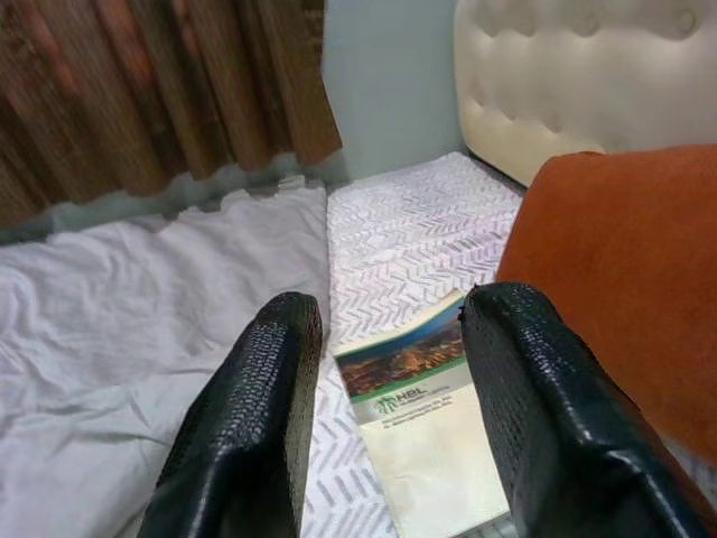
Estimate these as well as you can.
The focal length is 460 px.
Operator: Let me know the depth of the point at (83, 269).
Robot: Its depth is about 38.5 in.
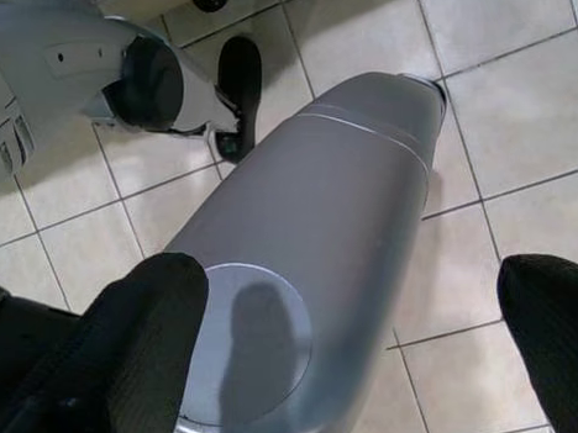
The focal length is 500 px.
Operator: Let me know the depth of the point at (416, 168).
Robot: Its depth is about 9.0 in.
